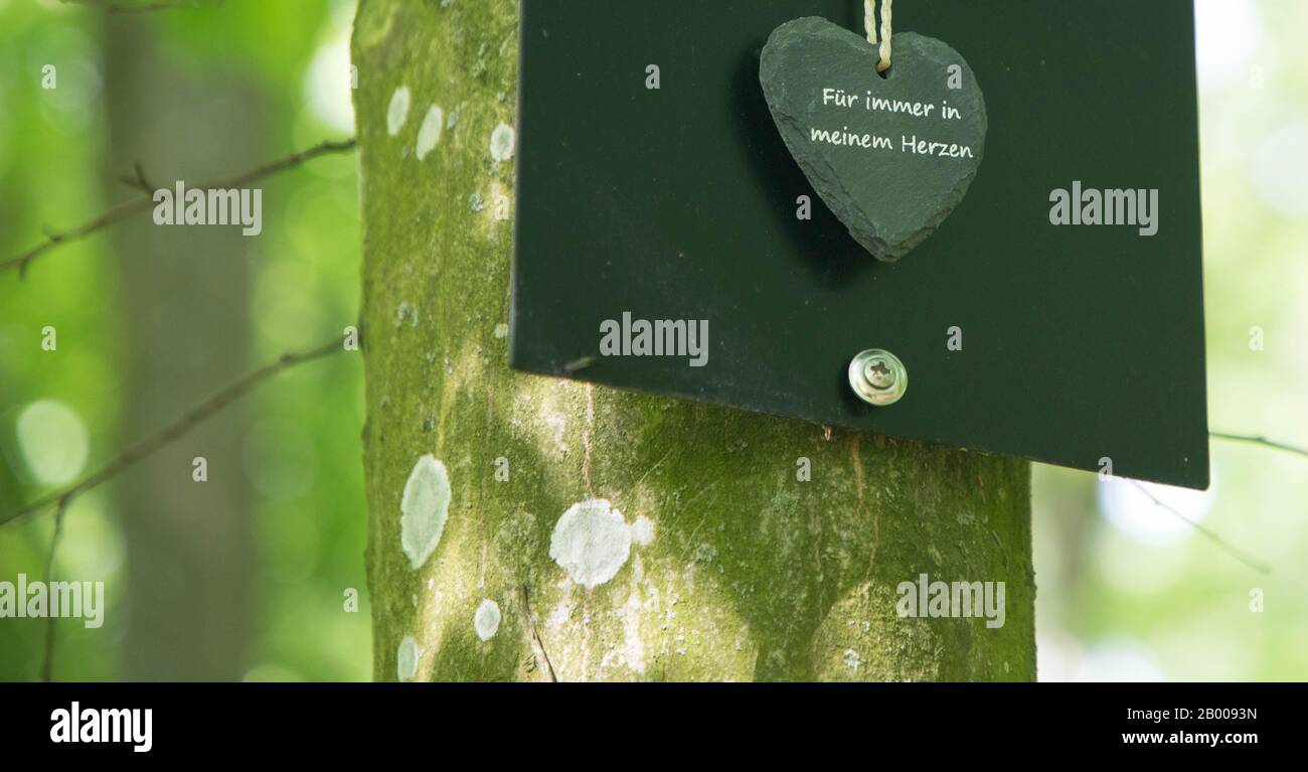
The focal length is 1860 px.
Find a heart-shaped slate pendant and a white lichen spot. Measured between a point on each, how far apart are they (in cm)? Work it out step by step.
Heart-shaped slate pendant: pixel (876, 127), depth ≈ 52.4 cm
White lichen spot: pixel (424, 509), depth ≈ 56.4 cm
Difference in the image plane ≈ 17.2 cm
Depth difference = 56.4 − 52.4 = 4.0 cm
Straight-line distance = √(difference in the image plane² + depth difference²) = √(17.2² + 4.0²) = 17.7 cm
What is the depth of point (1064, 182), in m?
0.552
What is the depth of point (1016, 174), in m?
0.546
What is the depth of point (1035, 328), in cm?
54.2
